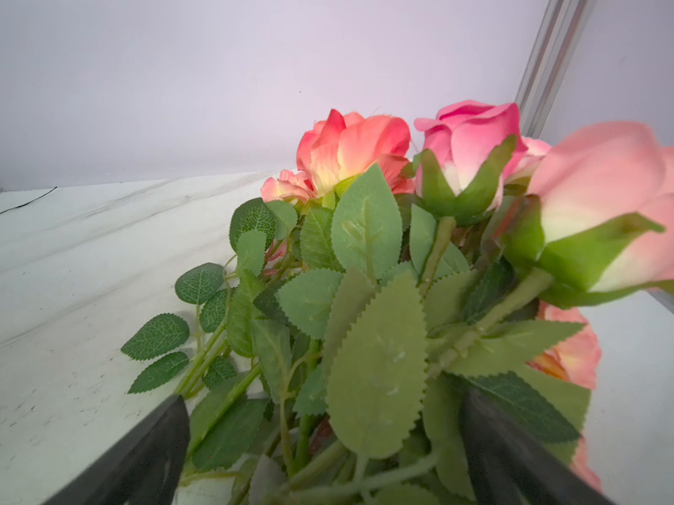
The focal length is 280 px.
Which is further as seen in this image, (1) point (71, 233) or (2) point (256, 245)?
(1) point (71, 233)

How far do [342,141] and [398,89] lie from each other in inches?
10.15

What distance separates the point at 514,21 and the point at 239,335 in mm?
459

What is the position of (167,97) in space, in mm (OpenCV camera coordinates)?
(-214, -182, 340)

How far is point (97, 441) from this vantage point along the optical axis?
0.492ft

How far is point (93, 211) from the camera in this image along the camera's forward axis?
31.4 centimetres

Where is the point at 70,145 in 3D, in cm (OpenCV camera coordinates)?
(-35.8, -13.4, 35.4)

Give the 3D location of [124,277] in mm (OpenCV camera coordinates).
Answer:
(-190, 21, 240)

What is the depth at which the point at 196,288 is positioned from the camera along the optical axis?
209 millimetres

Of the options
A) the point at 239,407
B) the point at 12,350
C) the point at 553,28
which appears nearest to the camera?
the point at 239,407

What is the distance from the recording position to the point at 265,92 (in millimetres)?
355

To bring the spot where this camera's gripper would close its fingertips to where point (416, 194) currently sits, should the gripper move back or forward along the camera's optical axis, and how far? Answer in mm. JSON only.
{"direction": "forward", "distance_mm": 42}

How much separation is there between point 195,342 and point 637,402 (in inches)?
10.81

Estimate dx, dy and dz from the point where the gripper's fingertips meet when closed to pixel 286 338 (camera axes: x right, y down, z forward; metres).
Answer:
(-0.022, -0.006, 0.057)

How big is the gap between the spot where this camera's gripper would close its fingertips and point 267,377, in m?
0.067

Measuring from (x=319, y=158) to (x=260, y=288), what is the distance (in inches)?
3.60

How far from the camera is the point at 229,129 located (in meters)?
0.374

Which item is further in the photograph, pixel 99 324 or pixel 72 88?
pixel 72 88

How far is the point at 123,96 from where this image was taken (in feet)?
1.090

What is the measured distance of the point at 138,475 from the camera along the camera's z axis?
70 mm

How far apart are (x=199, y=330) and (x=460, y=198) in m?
0.187

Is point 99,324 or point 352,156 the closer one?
point 352,156

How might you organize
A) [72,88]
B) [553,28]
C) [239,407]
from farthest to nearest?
1. [553,28]
2. [72,88]
3. [239,407]

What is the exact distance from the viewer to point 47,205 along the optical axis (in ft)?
1.064

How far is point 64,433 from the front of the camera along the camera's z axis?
0.500ft

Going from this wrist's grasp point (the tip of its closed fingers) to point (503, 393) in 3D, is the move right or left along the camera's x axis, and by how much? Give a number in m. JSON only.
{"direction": "right", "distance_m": 0.056}

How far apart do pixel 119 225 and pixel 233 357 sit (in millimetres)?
219
